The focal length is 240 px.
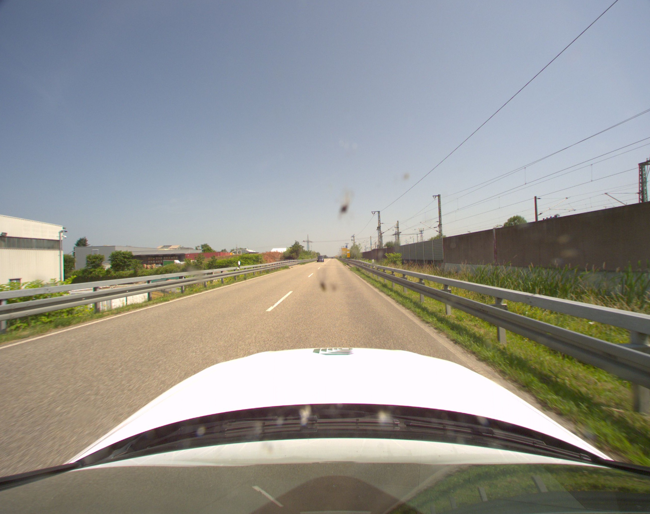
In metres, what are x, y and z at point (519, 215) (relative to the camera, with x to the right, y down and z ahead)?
(41.23, -8.59, 52.72)

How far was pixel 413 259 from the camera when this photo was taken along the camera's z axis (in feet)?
100

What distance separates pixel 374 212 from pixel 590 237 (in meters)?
41.3

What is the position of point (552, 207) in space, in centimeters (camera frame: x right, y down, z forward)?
(2742, -577, 2994)

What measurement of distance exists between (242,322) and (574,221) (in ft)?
42.9

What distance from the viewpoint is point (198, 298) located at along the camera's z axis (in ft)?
30.6

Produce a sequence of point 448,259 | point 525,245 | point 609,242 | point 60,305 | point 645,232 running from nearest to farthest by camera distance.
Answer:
1. point 60,305
2. point 645,232
3. point 609,242
4. point 525,245
5. point 448,259

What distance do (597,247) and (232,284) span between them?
16.4m

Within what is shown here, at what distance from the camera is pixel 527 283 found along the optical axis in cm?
750

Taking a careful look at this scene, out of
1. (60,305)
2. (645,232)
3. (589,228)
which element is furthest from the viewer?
(589,228)

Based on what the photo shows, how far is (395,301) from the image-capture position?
818cm

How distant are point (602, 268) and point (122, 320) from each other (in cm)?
1555

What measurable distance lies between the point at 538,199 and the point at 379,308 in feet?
113

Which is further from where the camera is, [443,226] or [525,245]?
[443,226]

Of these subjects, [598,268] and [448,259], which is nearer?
[598,268]

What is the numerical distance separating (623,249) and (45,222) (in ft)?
186

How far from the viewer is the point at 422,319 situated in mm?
5743

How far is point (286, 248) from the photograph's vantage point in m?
61.2

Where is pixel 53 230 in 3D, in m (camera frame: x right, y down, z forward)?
(-40.23, -3.57, 35.42)

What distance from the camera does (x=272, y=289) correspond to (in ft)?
38.8

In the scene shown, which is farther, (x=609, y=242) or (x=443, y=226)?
(x=443, y=226)

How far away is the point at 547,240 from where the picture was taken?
11215mm

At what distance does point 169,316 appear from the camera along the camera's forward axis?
6404 mm
